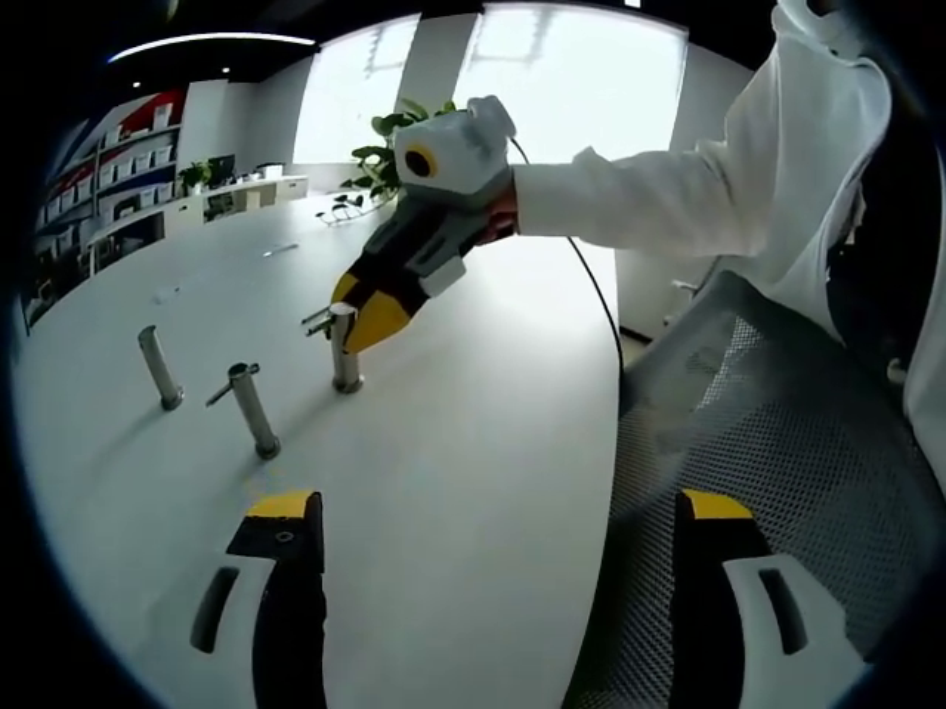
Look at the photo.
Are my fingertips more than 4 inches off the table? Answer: No
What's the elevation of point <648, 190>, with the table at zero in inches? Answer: 7.4 inches
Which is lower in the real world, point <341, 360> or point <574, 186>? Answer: Point <341, 360>
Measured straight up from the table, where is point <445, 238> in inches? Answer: 4.4 inches
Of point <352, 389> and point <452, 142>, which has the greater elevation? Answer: Point <452, 142>
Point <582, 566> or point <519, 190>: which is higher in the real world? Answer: Point <519, 190>
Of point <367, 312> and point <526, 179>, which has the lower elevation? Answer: Point <367, 312>
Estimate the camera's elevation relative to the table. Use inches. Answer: 6.4 inches
